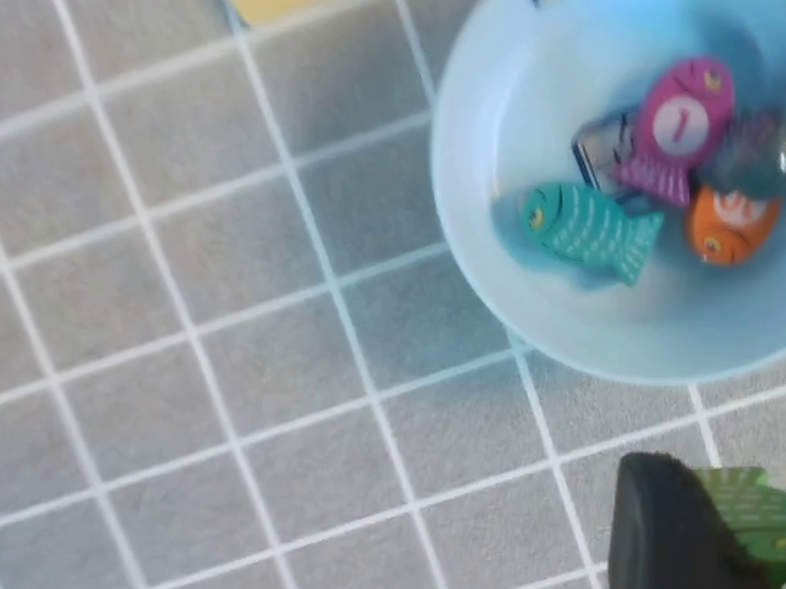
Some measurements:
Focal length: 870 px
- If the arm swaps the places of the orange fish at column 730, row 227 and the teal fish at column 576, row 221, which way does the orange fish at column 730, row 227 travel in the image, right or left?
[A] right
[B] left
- B
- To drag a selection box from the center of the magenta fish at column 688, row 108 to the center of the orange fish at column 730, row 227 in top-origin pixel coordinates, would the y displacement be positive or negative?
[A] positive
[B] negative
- A
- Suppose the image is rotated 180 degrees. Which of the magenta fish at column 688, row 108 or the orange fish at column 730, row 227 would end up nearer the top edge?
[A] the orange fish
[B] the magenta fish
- A
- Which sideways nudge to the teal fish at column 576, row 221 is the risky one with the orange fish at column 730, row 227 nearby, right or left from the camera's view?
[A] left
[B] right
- B
